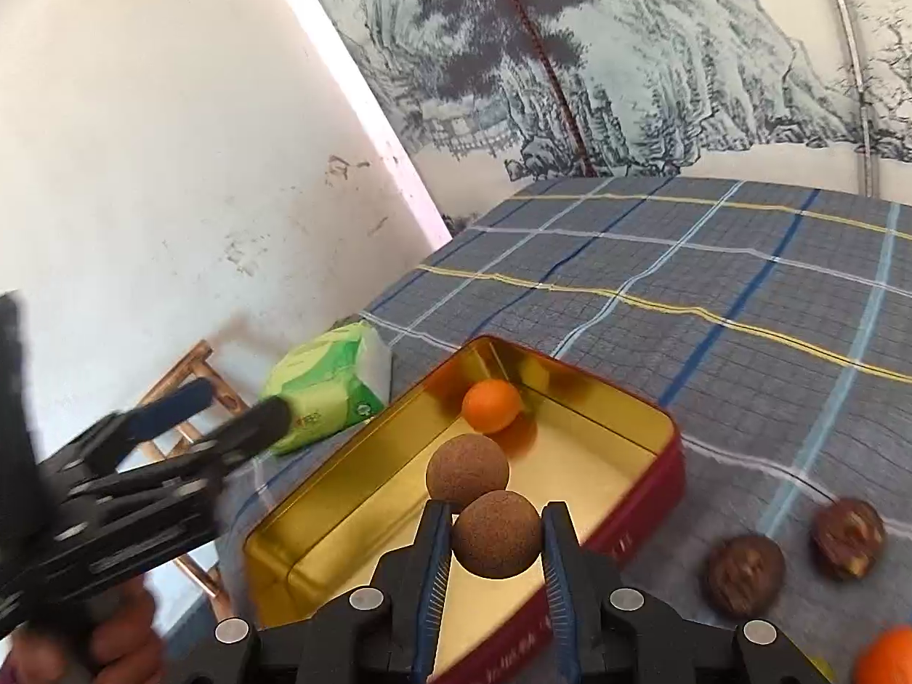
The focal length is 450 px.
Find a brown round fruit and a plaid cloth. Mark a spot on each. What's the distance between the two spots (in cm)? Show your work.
Brown round fruit: pixel (497, 535), depth: about 10.7 cm
Plaid cloth: pixel (828, 345), depth: about 24.7 cm
Offset across the image: about 24.3 cm
Depth offset = 24.7 - 10.7 = 14.0 cm
Straight-line distance = sqrt(offset across the image^2 + depth offset^2) = sqrt(24.3^2 + 14.0^2) = 28.0 cm
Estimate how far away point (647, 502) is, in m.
0.198
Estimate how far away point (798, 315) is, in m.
0.277
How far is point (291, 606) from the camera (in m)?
0.257
